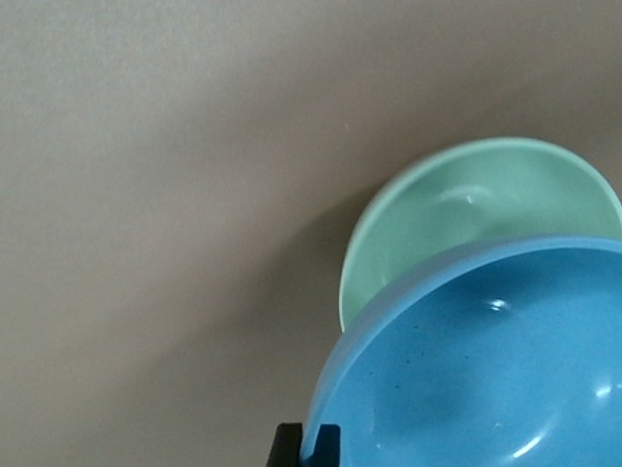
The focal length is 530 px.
### What's the depth to the point at (110, 21)? (in centimetres) Reply in plain English.
The depth is 23 cm.

### What's the depth to the point at (4, 382)? (in centimetres) Reply in plain English.
The depth is 28 cm.

### What's the depth to the point at (387, 98)? (in centimetres) Reply in plain English.
The depth is 25 cm.

### What's the depth to the point at (150, 464)? (in centimetres) Reply in plain English.
The depth is 31 cm.

### What's the depth to the point at (611, 386)? (in centimetres) Reply in plain English.
The depth is 17 cm.

### What's the depth to the point at (87, 201)? (in centimetres) Reply in plain English.
The depth is 25 cm.

### In the actual world, the point at (611, 386) is how far from the point at (387, 98)? (in centimetres) Reply in plain English.
Close to 16 cm.

